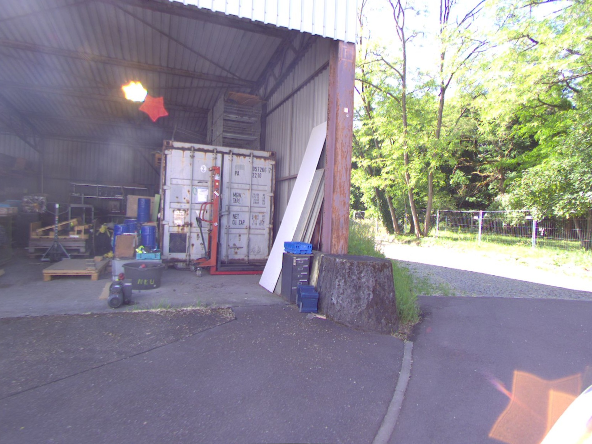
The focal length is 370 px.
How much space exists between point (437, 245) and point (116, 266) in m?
18.1

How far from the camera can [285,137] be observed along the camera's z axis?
8.57 m

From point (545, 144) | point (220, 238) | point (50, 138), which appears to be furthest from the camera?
point (545, 144)

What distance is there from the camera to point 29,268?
22.6ft

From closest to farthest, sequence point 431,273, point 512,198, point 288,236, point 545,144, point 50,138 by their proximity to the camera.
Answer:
point 288,236 → point 431,273 → point 50,138 → point 545,144 → point 512,198

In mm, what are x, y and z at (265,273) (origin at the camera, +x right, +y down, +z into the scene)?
(-540, 878, 6557)

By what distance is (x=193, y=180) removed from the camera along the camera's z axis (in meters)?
7.74

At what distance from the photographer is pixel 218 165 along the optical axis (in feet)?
23.7

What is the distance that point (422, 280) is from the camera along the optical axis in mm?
9018

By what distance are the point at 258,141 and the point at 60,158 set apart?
1223 cm

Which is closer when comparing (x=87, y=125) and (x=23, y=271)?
(x=23, y=271)

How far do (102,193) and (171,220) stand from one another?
1178 cm

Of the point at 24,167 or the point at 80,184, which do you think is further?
the point at 80,184

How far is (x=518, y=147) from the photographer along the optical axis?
42.5m

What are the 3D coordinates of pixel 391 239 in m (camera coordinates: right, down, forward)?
(6.53, 1.16, 25.22)

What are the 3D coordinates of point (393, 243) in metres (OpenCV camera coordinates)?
(5.60, 1.19, 21.23)

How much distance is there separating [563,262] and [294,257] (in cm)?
1186

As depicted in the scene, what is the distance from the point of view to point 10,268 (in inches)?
268

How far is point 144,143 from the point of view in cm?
1773

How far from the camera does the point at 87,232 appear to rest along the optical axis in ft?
29.2

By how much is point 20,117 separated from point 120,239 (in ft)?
36.0

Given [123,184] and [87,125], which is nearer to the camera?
[87,125]

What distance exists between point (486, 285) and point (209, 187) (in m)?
6.38
